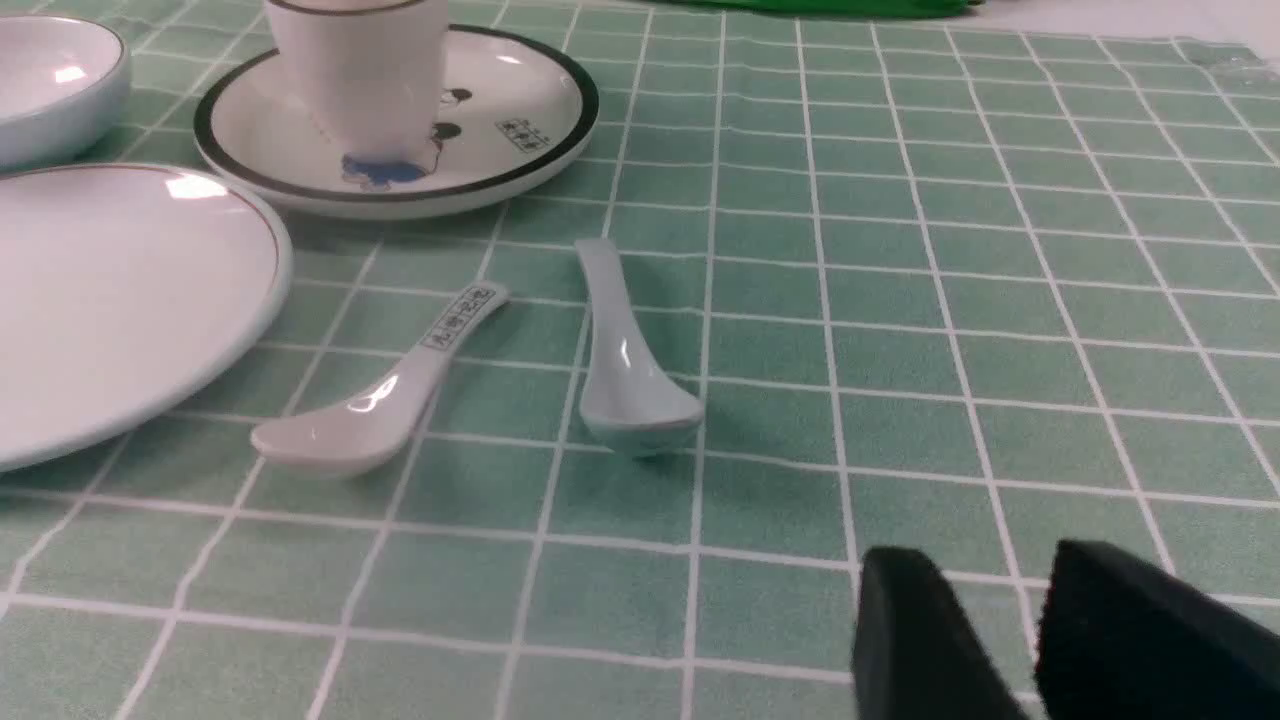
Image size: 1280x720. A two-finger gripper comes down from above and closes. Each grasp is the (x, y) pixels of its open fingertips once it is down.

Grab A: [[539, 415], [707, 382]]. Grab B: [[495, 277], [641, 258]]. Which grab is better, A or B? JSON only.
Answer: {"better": "A", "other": "off_balance"}

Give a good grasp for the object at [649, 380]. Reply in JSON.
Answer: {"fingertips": [[557, 349], [664, 330]]}

